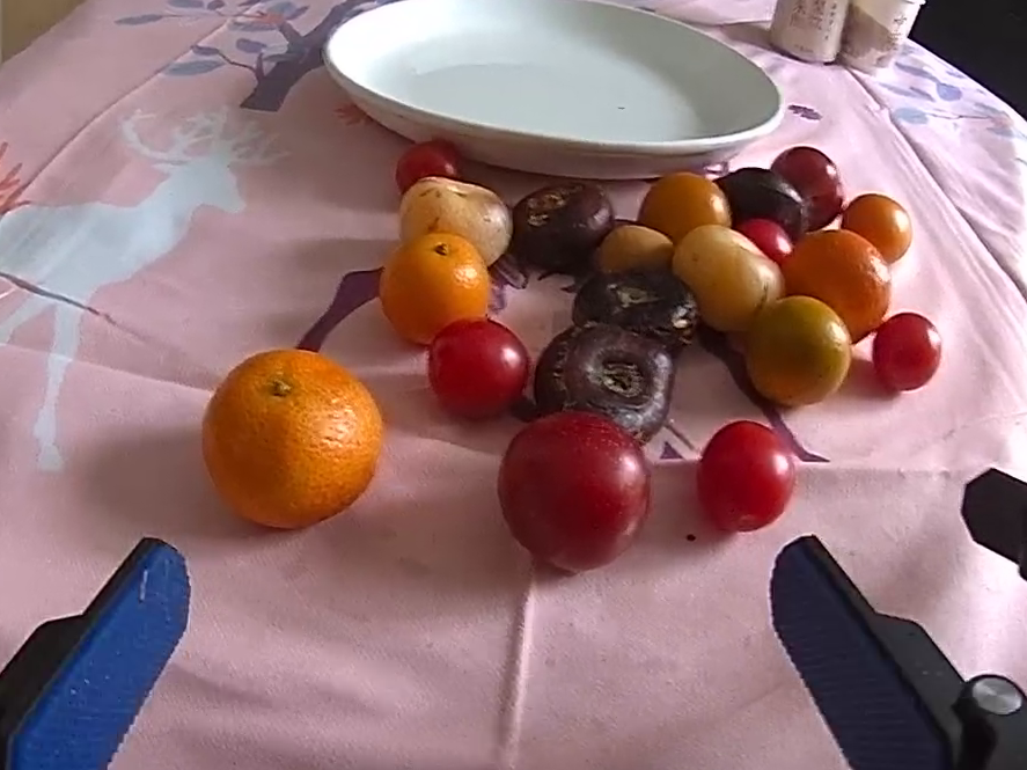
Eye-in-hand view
Operator: Putting the red tomato @ (x=746, y=474) and the dark red plum @ (x=574, y=492) in a lunchbox without changing their sideways order in the image, on which side does the dark red plum @ (x=574, y=492) end up: right or left?
1) left
2) right
Robot: 1
Operator: Which is horizontally closer to the image's right edge, the red tomato @ (x=746, y=474) or the dark red plum @ (x=574, y=492)?
1) the dark red plum
2) the red tomato
Robot: 2
